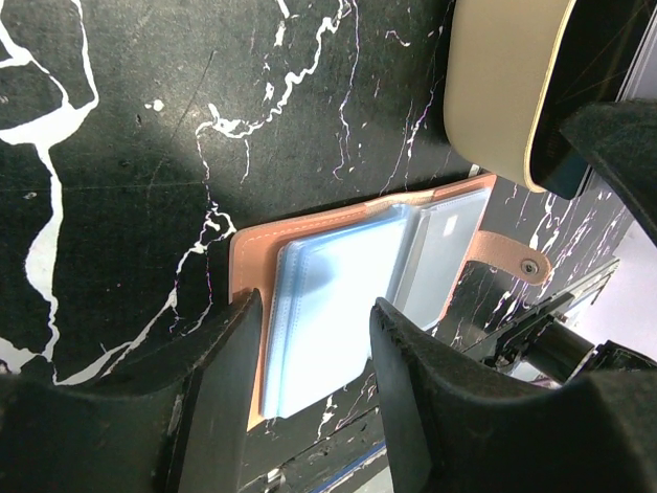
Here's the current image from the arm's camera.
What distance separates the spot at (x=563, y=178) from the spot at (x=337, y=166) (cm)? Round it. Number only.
9
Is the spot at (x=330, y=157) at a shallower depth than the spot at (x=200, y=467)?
No.
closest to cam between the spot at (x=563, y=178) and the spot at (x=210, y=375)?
spot at (x=210, y=375)
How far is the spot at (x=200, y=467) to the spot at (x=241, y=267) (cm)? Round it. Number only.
7
